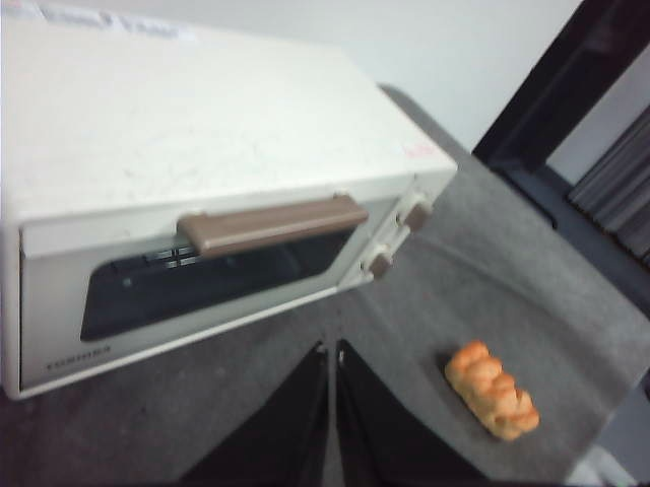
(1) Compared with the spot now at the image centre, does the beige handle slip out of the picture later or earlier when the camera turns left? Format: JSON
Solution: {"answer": "later"}
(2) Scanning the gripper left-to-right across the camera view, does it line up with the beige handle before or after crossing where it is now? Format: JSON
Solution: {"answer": "before"}
